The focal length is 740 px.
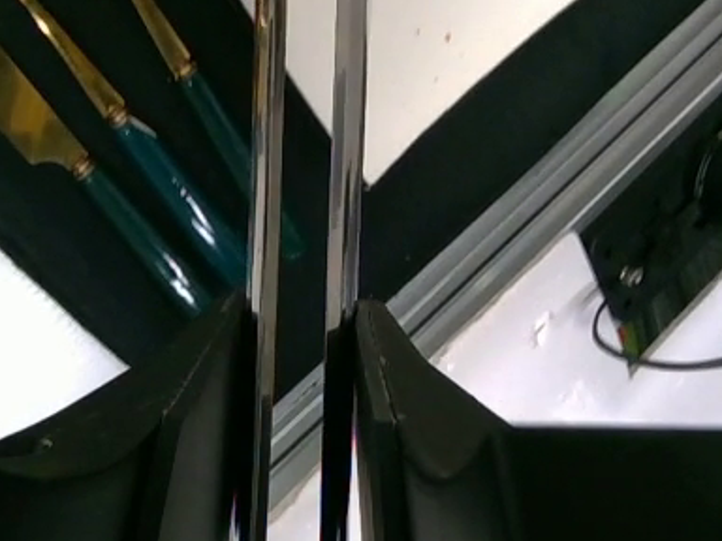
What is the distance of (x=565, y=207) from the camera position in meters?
0.363

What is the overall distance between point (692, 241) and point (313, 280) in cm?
24.7

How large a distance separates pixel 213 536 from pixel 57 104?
6.47 inches

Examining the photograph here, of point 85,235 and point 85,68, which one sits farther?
point 85,235

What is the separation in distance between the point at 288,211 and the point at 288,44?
0.210ft

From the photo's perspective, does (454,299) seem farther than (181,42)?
Yes

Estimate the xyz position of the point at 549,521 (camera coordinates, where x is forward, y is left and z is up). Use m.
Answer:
(0.033, -0.008, -0.011)

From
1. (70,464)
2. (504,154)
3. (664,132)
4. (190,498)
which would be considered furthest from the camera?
(664,132)

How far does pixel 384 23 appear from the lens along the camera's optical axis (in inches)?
10.48

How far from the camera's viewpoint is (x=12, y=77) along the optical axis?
215mm

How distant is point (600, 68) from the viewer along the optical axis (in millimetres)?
339

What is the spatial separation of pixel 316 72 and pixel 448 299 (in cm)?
13.6

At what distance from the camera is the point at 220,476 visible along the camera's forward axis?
0.114 metres

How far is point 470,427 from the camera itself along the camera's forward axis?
83mm

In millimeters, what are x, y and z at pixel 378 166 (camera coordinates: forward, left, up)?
(279, -7, 40)

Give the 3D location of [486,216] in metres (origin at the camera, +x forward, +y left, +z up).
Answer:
(0.338, -0.056, 0.025)

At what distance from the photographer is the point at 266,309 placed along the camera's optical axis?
14.1 cm

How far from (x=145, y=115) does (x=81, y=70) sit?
0.084 feet

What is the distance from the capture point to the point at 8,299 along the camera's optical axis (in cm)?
24.5

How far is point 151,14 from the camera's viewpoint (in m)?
0.227

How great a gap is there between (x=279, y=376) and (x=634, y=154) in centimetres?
21.0

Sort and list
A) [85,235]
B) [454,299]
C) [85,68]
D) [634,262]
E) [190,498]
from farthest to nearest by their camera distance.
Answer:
[634,262] → [454,299] → [85,235] → [85,68] → [190,498]

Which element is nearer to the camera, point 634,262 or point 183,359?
point 183,359
